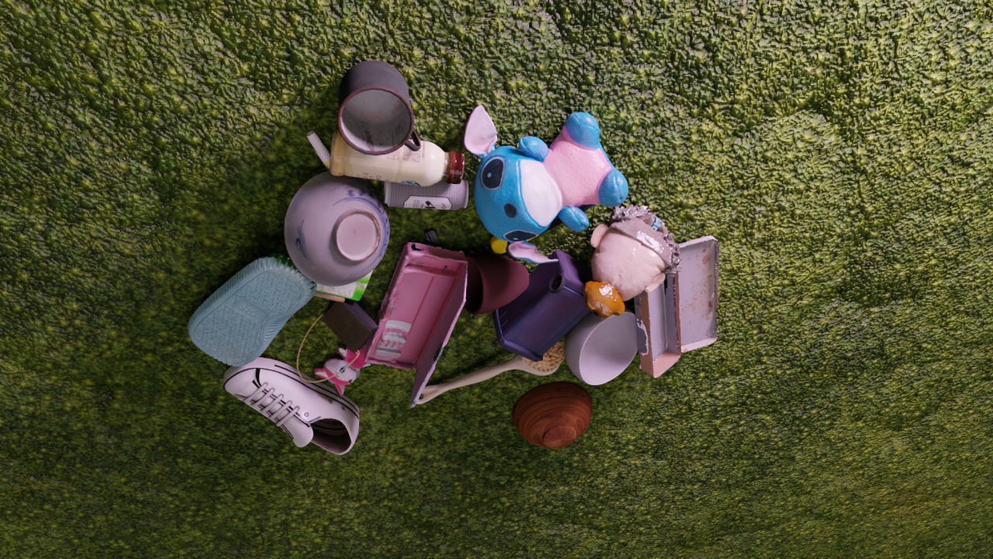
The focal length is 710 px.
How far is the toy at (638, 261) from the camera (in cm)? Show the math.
Edge pixels: (619, 206), (619, 313)
Actual size across the view ≈ 15.3 cm
Size in pixels = 313 − 206 = 107 px
Depth = focal length × actual size ÷ size in pixels = 710 × 15.3 ÷ 107 = 101.5 cm
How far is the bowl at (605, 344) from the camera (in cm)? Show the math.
Edge pixels: (594, 314), (594, 385)
Actual size across the view ≈ 11.4 cm
Size in pixels = 385 − 314 = 71 px
Depth = focal length × actual size ÷ size in pixels = 710 × 11.4 ÷ 71 = 114.0 cm
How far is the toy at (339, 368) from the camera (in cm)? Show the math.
Edge pixels: (362, 348), (332, 384)
Actual size across the view ≈ 7.2 cm
Size in pixels = √((362 − 332)² + (384 − 348)²) = 47 px
Depth = focal length × actual size ÷ size in pixels = 710 × 7.2 ÷ 47 = 108.8 cm
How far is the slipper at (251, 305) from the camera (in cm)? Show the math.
Edge pixels: (291, 265), (210, 356)
Actual size across the view ≈ 16.9 cm
Size in pixels = √((291 − 210)² + (356 − 265)²) = 122 px
Depth = focal length × actual size ÷ size in pixels = 710 × 16.9 ÷ 122 = 98.4 cm
